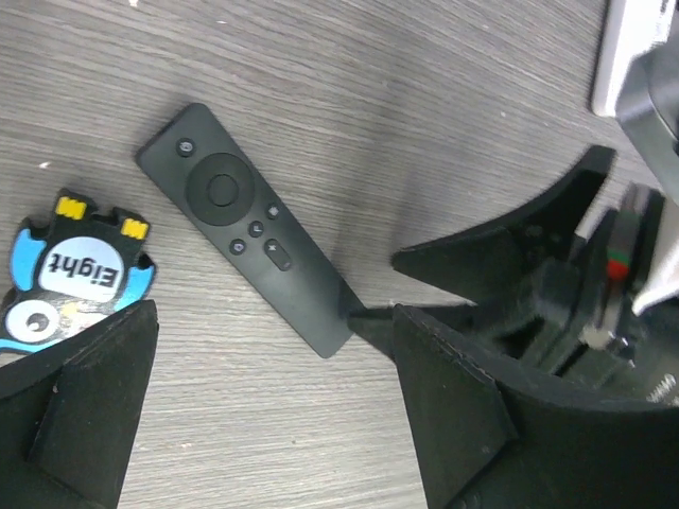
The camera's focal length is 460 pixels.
camera depth of the remote control:
20.4cm
lateral move to align with the remote control:
left by 1.2cm
